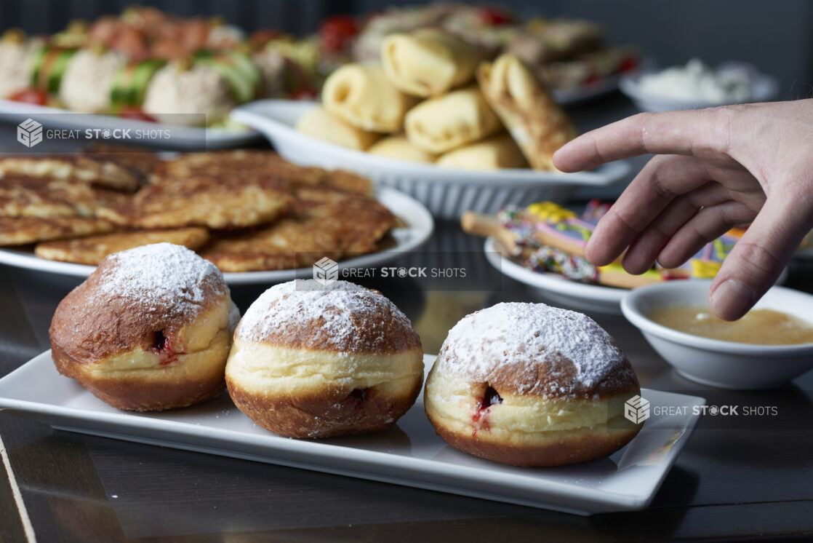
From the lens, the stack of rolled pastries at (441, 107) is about 86 centimetres away.
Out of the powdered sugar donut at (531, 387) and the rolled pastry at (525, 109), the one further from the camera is the rolled pastry.
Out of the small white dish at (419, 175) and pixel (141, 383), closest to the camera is pixel (141, 383).
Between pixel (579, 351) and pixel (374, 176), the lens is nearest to pixel (579, 351).
